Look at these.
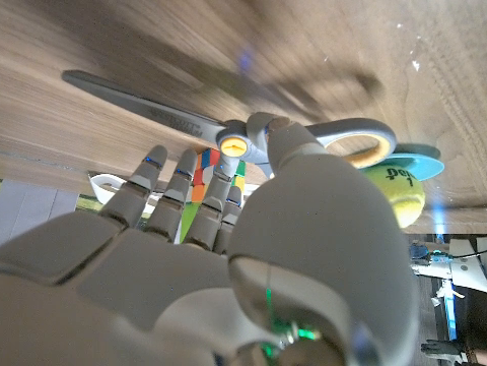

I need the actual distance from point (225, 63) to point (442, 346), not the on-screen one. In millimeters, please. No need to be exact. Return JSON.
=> {"estimate_mm": 2242}
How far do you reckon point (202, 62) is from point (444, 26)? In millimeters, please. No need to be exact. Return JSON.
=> {"estimate_mm": 122}
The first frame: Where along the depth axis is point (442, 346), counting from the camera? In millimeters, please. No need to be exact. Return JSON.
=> {"estimate_mm": 1588}
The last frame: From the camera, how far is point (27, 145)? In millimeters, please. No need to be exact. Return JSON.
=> {"estimate_mm": 281}
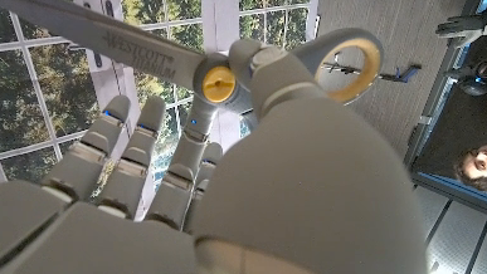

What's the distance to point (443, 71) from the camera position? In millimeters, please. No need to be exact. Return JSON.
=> {"estimate_mm": 1903}
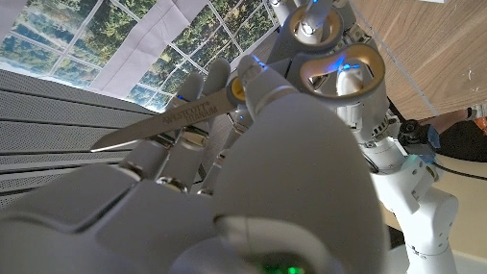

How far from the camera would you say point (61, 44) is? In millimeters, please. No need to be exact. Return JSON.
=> {"estimate_mm": 575}
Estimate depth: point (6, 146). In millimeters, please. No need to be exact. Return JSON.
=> {"estimate_mm": 1061}
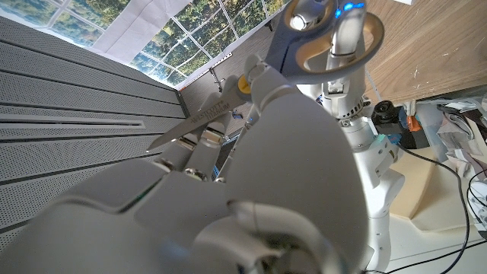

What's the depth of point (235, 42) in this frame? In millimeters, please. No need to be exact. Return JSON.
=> {"estimate_mm": 1064}
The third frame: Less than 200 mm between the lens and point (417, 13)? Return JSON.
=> {"estimate": false}
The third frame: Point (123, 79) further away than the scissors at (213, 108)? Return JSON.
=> {"estimate": true}
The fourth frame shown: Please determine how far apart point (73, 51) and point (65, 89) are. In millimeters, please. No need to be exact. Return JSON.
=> {"estimate_mm": 352}
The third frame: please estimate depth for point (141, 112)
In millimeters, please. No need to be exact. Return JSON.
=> {"estimate_mm": 2057}
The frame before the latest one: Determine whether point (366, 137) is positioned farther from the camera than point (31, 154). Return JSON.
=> {"estimate": false}
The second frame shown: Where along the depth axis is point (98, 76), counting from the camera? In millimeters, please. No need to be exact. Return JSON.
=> {"estimate_mm": 631}
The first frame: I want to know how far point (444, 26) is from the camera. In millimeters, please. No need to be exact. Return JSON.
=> {"estimate_mm": 116}
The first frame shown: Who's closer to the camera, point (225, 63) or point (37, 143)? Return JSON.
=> {"estimate": "point (225, 63)"}
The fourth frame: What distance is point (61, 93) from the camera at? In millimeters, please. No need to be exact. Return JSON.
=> {"estimate_mm": 1141}
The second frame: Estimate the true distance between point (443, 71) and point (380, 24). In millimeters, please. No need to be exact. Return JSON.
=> {"estimate_mm": 449}
